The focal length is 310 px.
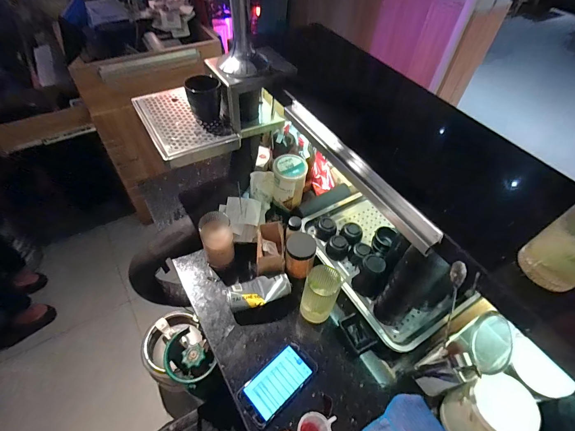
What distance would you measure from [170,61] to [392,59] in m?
1.635

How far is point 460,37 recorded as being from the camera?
5.570ft

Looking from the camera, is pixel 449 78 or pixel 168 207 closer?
pixel 168 207

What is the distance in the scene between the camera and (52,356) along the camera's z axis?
1212 mm

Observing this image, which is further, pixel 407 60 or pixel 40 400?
pixel 407 60

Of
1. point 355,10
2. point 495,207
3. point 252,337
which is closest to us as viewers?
point 495,207

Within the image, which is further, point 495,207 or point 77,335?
point 77,335

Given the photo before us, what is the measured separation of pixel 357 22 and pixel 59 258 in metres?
2.413

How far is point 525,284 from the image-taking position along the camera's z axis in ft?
1.337

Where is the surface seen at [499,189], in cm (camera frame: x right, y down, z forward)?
(39.0, -4.8, 56.3)

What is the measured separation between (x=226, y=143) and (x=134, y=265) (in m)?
0.398

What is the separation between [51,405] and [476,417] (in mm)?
1398

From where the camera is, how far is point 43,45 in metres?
1.387

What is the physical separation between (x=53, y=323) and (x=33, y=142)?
0.741m

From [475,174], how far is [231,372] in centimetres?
60.1

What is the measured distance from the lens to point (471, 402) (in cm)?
47.4

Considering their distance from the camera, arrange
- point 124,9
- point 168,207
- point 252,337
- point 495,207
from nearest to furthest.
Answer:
point 495,207
point 252,337
point 168,207
point 124,9

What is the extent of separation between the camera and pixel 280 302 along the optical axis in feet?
2.279

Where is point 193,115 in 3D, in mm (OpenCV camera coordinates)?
(-211, -225, 691)

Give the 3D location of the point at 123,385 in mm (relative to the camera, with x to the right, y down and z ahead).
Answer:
(-652, 679, 1220)

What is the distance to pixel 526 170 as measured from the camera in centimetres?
54.3

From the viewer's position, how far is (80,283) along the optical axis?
1.387 m

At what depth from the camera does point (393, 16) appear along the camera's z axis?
6.667 ft
